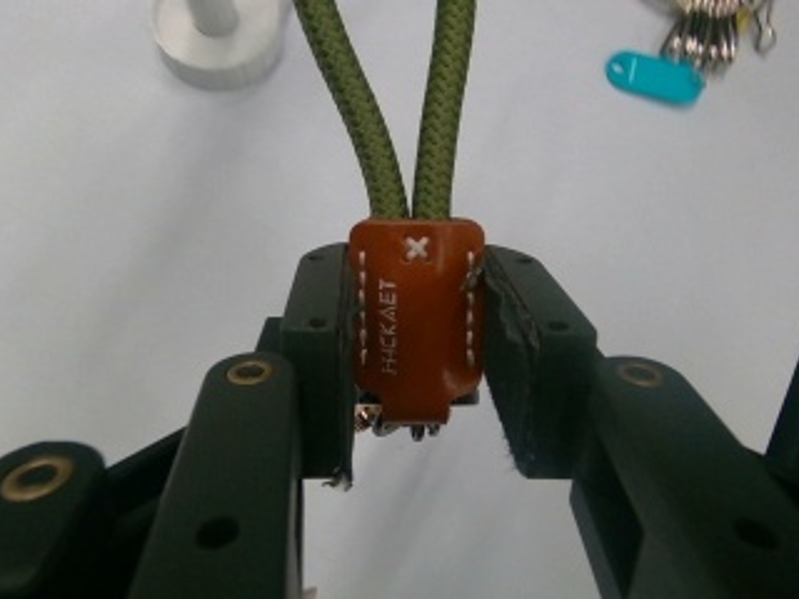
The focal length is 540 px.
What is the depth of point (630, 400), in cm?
7.1
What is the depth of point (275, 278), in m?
0.238
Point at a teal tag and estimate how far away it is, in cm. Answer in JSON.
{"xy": [655, 78], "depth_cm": 26.8}
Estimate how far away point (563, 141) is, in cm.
26.2
